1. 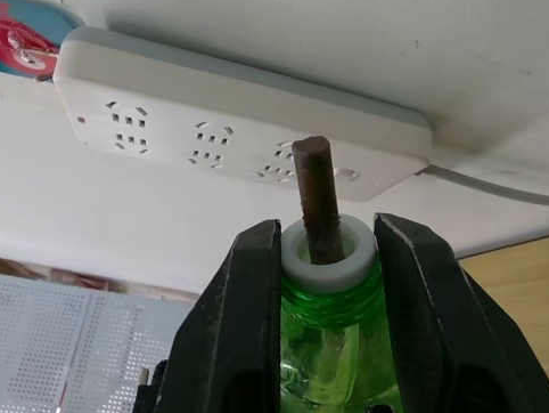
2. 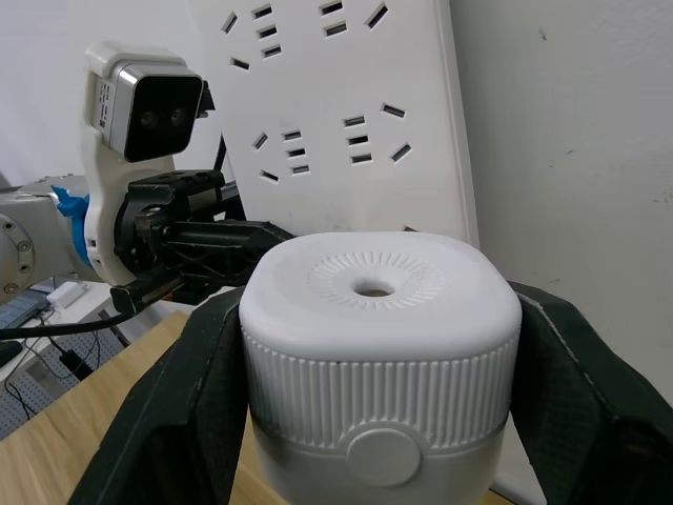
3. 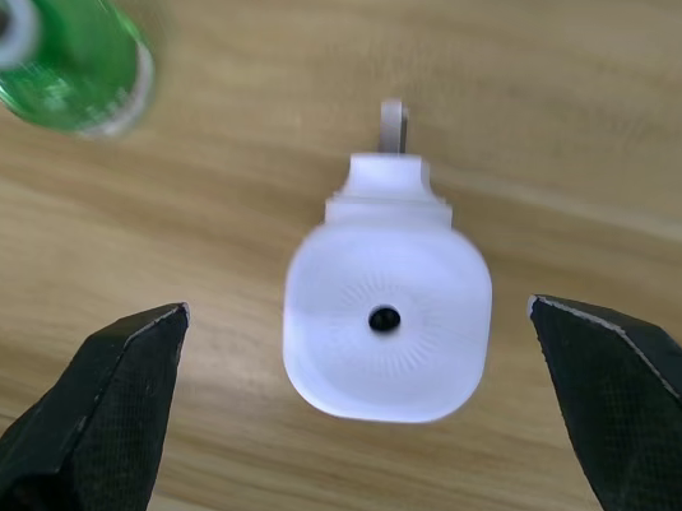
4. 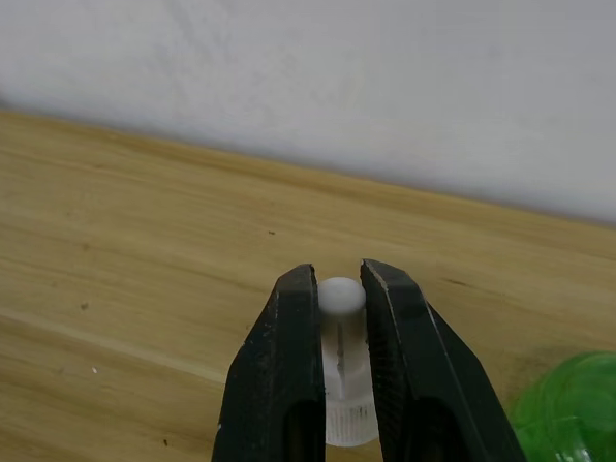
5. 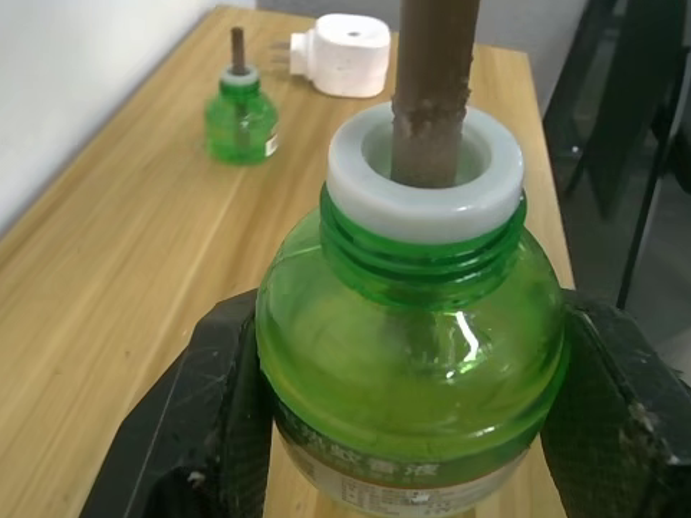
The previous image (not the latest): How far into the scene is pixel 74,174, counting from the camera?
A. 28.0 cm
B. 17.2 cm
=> B. 17.2 cm
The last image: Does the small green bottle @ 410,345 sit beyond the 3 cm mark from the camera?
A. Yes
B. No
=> A. Yes
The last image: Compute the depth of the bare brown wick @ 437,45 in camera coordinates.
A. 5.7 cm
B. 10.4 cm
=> A. 5.7 cm
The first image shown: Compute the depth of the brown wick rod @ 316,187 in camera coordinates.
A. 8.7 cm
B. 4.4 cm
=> A. 8.7 cm
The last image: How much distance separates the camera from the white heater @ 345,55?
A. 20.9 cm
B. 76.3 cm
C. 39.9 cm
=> C. 39.9 cm
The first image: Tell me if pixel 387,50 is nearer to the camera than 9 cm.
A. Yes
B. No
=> B. No
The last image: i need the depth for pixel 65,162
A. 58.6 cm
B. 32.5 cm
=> B. 32.5 cm
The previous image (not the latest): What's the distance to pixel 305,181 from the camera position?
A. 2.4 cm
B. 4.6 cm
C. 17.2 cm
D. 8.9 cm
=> C. 17.2 cm
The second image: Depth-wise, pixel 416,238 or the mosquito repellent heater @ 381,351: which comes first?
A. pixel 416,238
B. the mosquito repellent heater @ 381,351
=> B. the mosquito repellent heater @ 381,351
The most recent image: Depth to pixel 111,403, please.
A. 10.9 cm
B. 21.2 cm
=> B. 21.2 cm
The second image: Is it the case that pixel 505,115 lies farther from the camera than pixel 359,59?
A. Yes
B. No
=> A. Yes
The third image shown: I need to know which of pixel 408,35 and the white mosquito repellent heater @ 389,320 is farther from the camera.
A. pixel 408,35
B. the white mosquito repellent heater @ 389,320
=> A. pixel 408,35
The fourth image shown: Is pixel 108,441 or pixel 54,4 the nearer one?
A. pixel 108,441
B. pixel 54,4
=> A. pixel 108,441
